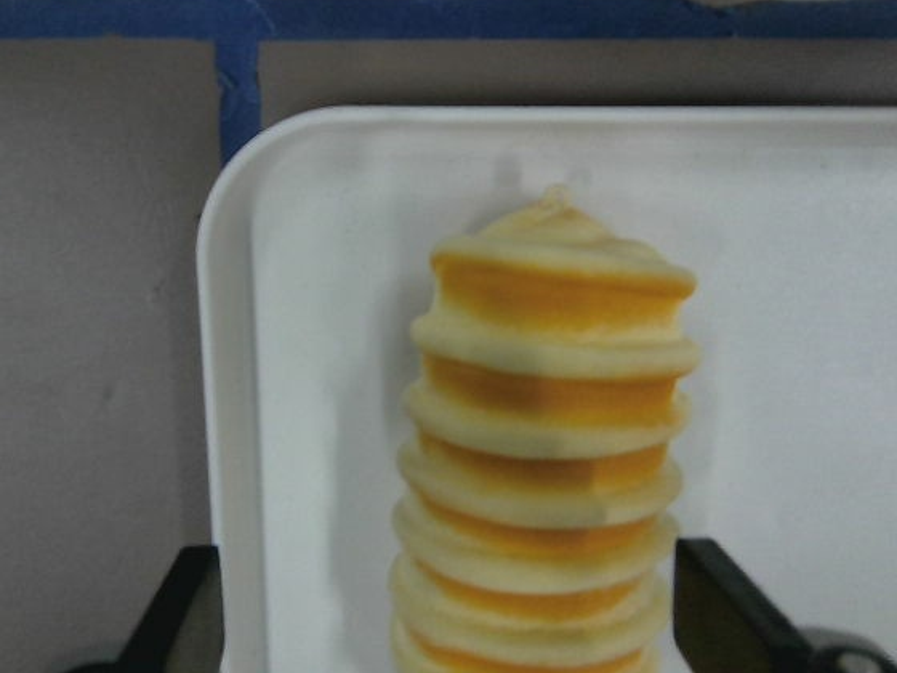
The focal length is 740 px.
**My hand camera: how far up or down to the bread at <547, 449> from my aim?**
Up by 2.7 centimeters

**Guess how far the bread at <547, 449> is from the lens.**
15.2 centimeters

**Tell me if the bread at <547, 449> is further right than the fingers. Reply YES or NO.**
YES

